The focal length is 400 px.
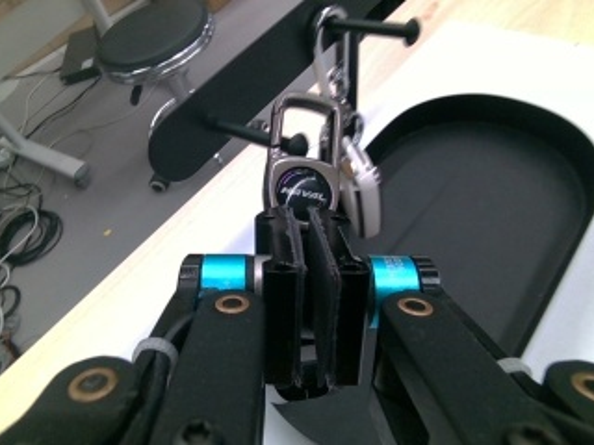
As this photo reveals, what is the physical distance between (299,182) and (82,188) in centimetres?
135.4

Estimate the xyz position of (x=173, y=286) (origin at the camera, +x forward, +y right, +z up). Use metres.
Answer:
(0.325, -0.103, -0.053)

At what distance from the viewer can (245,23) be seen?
167.4 cm

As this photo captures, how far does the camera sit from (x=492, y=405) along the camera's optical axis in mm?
53

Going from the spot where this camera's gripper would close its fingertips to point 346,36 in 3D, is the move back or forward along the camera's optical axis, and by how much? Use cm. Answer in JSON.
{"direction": "forward", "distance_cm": 6.1}

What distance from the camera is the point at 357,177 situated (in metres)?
0.207

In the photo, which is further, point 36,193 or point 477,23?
point 36,193

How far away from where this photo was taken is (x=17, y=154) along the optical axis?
1409mm

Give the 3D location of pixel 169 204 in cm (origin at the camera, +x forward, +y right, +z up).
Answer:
(117.9, -38.4, 5.3)

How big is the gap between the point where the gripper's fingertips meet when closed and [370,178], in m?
0.107

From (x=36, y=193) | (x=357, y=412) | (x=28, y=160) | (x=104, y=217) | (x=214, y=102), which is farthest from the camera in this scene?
(x=28, y=160)

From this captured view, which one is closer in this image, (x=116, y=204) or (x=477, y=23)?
(x=477, y=23)

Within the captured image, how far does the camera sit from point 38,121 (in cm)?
155.7

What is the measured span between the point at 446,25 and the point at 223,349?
0.500 meters

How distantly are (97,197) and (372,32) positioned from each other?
1.288 meters

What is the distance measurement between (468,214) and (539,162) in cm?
7.3

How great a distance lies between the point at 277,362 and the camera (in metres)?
0.083

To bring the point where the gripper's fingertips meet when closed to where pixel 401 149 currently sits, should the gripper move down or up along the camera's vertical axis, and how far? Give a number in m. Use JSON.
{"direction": "up", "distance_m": 0.069}

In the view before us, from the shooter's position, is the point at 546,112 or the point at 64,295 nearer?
the point at 546,112

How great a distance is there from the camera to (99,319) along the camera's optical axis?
31.8 cm

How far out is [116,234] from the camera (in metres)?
1.146

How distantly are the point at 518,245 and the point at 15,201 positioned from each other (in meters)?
1.518

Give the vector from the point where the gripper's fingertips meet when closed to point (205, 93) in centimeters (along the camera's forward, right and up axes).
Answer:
(1.9, -3.0, 5.0)

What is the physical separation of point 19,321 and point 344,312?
123.7cm

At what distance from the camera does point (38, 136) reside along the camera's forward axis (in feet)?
4.910

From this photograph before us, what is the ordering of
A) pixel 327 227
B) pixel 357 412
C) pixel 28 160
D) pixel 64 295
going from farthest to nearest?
pixel 28 160 > pixel 64 295 > pixel 357 412 > pixel 327 227

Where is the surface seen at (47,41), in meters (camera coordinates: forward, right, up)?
(1.860, -1.234, 0.897)
